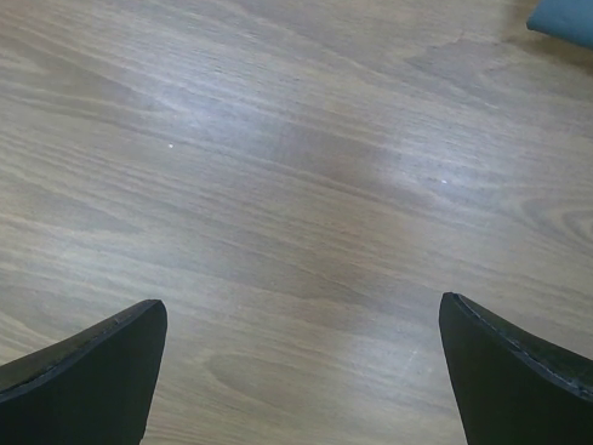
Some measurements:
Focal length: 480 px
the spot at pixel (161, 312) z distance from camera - 14.8 cm
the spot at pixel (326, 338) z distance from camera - 28.0 cm
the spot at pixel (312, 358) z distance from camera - 28.3 cm
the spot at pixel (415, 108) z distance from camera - 25.7 cm
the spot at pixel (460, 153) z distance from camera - 25.7 cm
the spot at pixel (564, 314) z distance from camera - 25.9 cm
